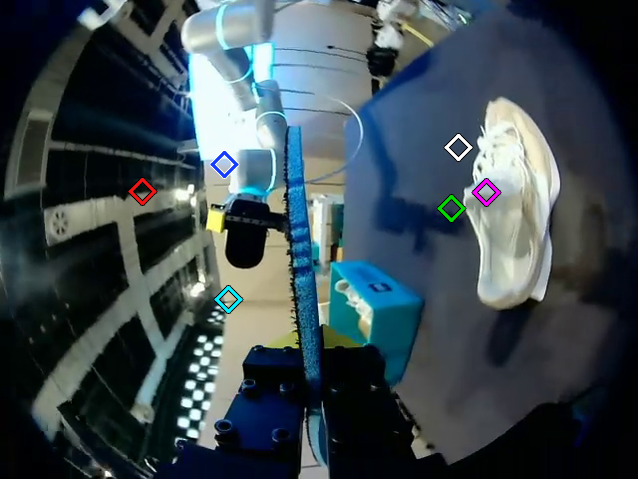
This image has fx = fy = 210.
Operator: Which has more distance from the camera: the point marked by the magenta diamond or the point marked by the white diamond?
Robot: the point marked by the white diamond
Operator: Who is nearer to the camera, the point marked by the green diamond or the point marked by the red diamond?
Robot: the point marked by the green diamond
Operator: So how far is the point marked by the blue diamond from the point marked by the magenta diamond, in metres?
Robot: 2.30 m
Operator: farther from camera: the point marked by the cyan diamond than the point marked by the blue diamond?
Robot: yes
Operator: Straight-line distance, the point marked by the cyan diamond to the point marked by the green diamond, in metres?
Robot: 2.97 m
